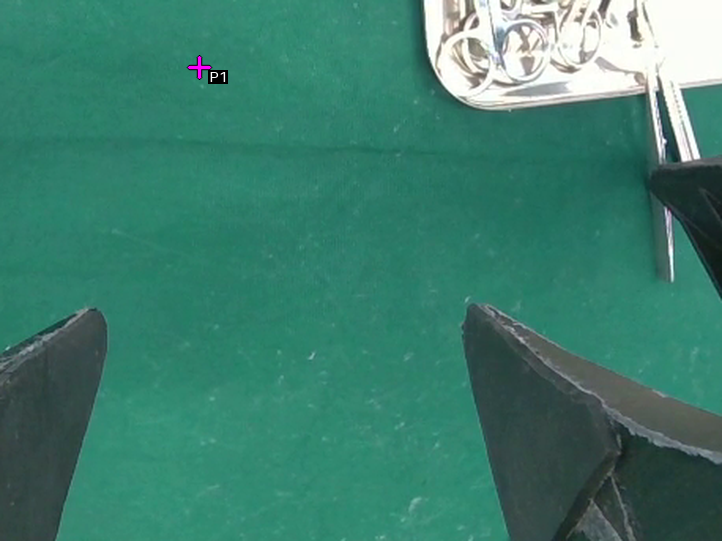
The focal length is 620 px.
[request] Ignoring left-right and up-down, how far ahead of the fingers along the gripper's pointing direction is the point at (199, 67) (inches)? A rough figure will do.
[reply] 5 inches
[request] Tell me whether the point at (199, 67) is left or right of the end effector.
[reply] left
